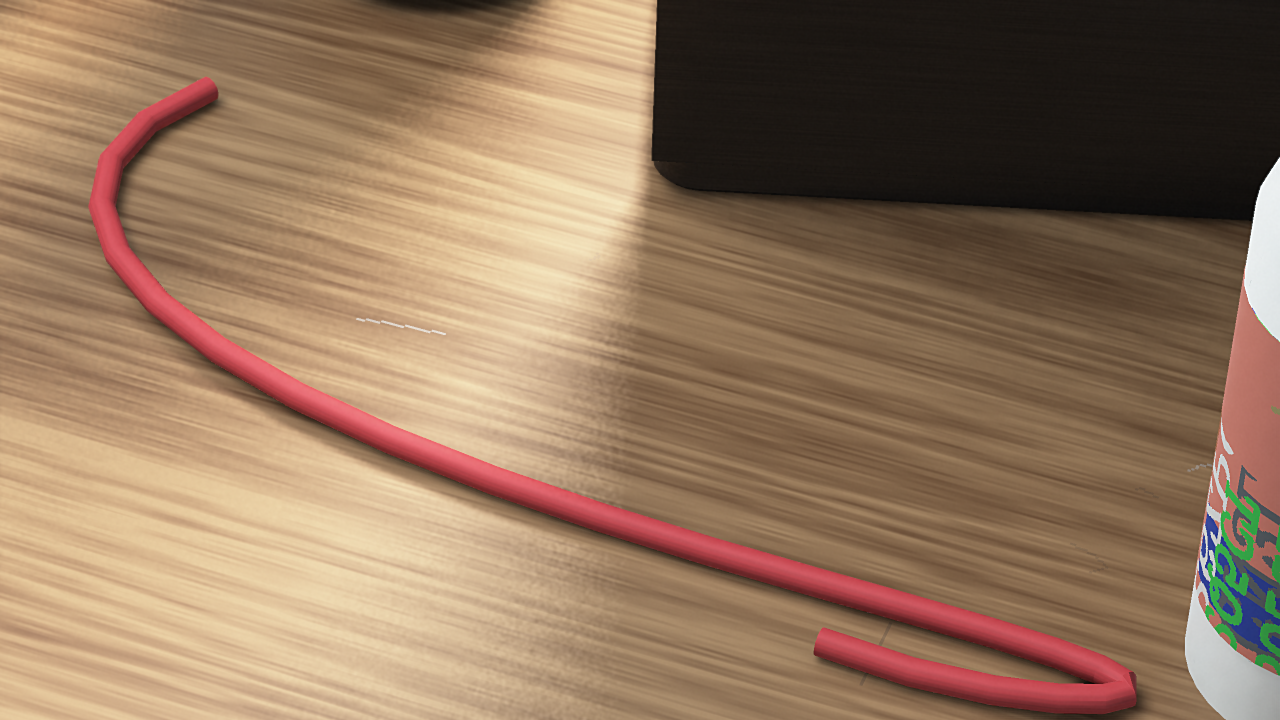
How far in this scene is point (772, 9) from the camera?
70.3cm

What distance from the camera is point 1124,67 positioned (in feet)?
2.326

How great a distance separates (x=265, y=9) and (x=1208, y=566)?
0.773 ft

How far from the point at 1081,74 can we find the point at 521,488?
4.93 inches

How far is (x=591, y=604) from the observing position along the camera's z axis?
2.158 ft

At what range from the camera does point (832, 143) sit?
72.6 centimetres

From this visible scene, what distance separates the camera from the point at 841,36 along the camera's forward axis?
27.84 inches

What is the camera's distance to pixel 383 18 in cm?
77.6

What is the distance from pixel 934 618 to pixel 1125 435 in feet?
0.198

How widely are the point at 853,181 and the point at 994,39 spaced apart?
43 millimetres

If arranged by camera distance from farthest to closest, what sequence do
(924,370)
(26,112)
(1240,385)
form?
(26,112) > (924,370) > (1240,385)

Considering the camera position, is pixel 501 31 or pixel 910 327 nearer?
pixel 910 327

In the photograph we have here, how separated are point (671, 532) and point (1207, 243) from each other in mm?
127

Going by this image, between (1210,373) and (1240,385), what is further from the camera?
(1210,373)

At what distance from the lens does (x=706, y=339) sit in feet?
2.323

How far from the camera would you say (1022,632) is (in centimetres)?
64.9

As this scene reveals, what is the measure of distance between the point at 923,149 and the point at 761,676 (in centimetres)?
12.2

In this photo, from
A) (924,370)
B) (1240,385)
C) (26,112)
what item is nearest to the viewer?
(1240,385)

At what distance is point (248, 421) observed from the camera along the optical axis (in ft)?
2.259

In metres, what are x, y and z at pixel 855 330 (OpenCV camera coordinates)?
(0.037, -0.005, 0.711)

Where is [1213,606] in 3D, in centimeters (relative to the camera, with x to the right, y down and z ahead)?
(8.9, 3.8, 63.4)

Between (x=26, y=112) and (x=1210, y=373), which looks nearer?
(x=1210, y=373)

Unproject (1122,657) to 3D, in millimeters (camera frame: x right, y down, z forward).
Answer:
(77, 47, 652)
